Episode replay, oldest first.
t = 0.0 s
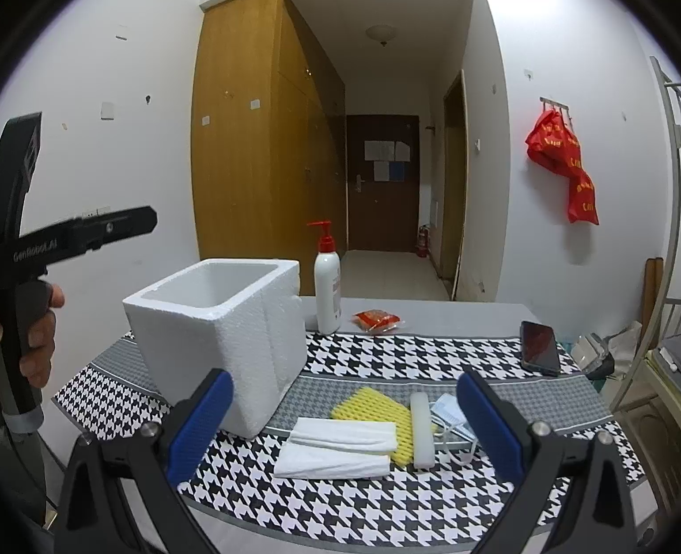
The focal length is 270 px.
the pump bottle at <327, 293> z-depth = 18.0in.
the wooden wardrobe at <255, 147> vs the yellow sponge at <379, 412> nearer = The yellow sponge.
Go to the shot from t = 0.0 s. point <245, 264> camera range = 14.5in.
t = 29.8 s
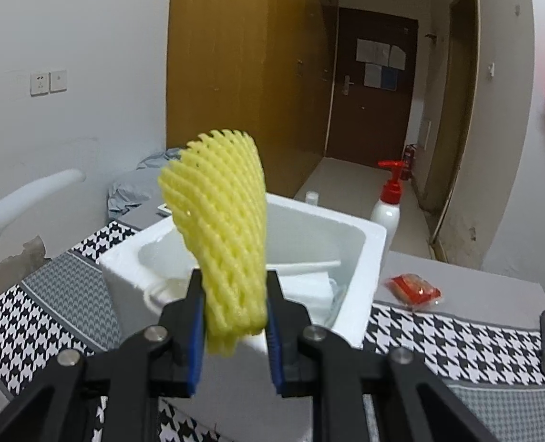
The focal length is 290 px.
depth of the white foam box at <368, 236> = 9.5in.
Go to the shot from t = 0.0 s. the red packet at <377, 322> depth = 18.7in.
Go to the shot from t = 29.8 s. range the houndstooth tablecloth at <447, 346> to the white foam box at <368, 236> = 9.5in.
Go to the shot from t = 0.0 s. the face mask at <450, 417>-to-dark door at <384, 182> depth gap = 133.9in.
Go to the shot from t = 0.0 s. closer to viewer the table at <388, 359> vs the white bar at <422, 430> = The white bar.
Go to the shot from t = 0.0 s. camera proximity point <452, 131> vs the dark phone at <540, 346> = The dark phone at <540, 346>.
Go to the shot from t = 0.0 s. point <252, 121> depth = 51.9in.
